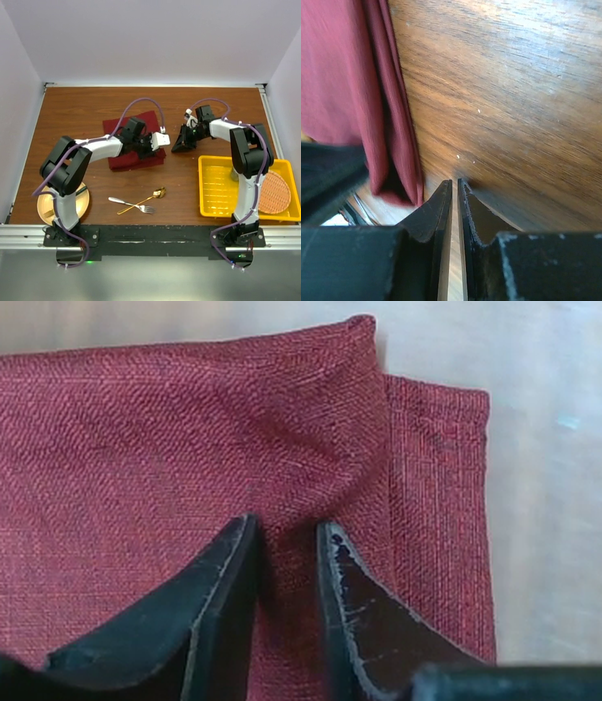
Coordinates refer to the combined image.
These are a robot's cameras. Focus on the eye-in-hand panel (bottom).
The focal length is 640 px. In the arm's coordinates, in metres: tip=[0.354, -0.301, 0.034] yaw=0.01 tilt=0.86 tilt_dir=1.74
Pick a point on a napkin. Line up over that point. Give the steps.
Napkin: pixel (34, 473)
Where the gripper would land: (293, 531)
Offset right in the picture ≈ -0.067 m
Offset up in the picture ≈ 0.013 m
Picture right, in the arm's axes = (cos(yaw), sin(yaw)) = (cos(0.01), sin(0.01)) = (1.000, 0.010)
Picture up, in the arm's axes = (-sin(yaw), cos(yaw)) = (-0.010, 1.000)
Move = offset right * picture right + offset up * picture up = -0.067 * (1.000, 0.010) + 0.013 * (-0.010, 1.000) = (-0.067, 0.012) m
New position = tip + move = (0.354, -0.301) + (-0.067, 0.012) = (0.287, -0.289) m
Length of the move = sqrt((-0.067)^2 + 0.012^2) = 0.068 m
Lined up already (within 0.02 m)? 0.068 >= 0.02, so no
